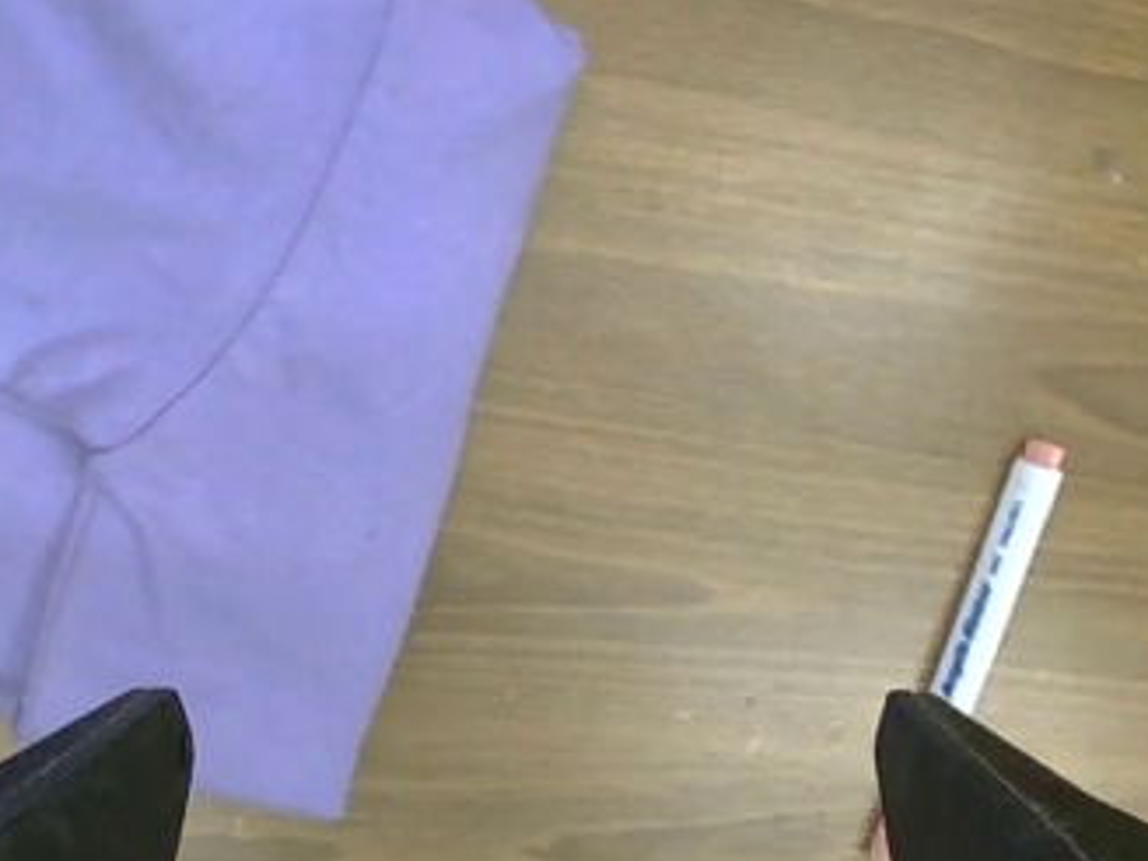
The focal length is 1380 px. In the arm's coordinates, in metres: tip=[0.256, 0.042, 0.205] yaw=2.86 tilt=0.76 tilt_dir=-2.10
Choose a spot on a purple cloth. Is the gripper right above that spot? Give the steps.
Purple cloth: at (61, 162)
Spot straight below the gripper: (393, 525)
Offset right in the image ≈ -0.065 m
Offset up in the image ≈ 0.076 m
Image right, in the arm's axes = (cos(yaw), sin(yaw)) = (cos(2.86), sin(2.86)) = (-0.961, 0.278)
Image up, in the arm's axes = (-sin(yaw), cos(yaw)) = (-0.278, -0.961)
Move = offset right * image right + offset up * image up = -0.065 * (-0.961, 0.278) + 0.076 * (-0.278, -0.961) = (0.041, -0.091) m
Goal = tip + move = (0.256, 0.042) + (0.041, -0.091) = (0.297, -0.049) m
Length of the move = sqrt(0.041^2 + (-0.091)^2) = 0.100 m
Lined up (within 0.02 m)? 0.100 >= 0.02, so no
